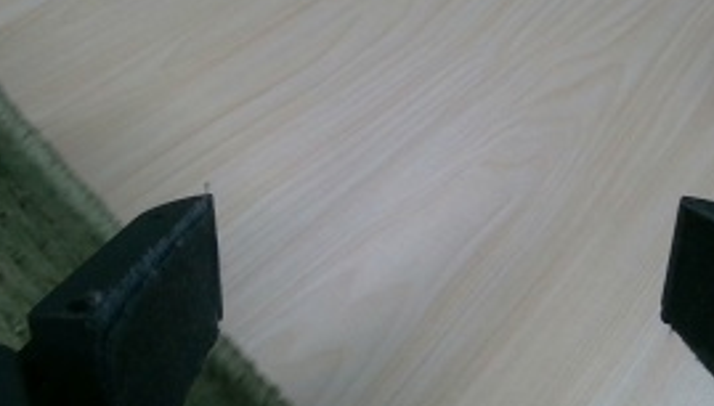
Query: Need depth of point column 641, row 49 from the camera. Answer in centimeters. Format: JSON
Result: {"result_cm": 34.7}
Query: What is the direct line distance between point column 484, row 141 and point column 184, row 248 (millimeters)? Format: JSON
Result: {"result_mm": 241}
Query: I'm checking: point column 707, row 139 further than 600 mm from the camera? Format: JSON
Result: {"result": false}
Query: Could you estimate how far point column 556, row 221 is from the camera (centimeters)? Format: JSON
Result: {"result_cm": 27.9}
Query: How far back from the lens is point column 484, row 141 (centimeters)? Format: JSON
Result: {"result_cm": 30.4}
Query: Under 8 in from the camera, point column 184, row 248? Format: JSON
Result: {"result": true}
